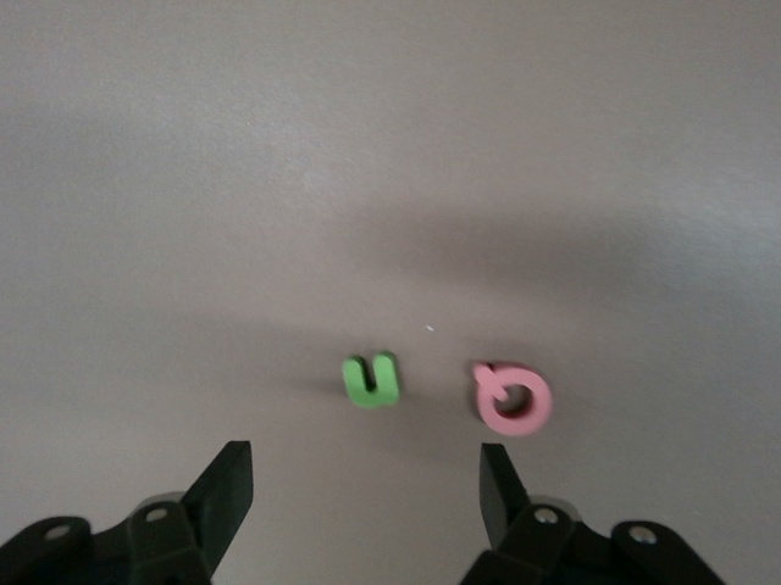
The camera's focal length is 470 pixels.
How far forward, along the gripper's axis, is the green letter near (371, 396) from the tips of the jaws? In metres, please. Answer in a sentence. For the fingertips to be even with the green letter near (371, 396), the arm must advance 0.056 m.
